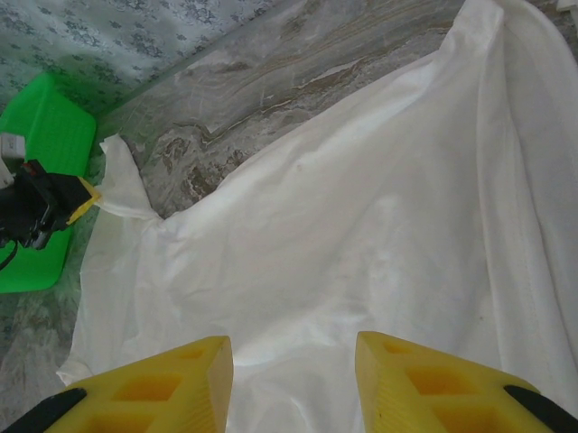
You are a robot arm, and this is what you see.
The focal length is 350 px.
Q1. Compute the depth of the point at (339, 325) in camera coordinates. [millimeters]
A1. Approximately 251 millimeters.

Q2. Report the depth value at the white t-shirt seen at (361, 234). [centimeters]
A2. It's roughly 26 centimeters from the lens.

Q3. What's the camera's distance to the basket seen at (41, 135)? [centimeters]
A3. Depth: 52 centimeters.

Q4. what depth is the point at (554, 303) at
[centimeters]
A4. It's 18 centimeters away.

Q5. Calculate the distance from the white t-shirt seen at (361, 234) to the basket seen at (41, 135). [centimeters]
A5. It's about 52 centimeters.

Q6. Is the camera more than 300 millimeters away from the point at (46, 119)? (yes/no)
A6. yes

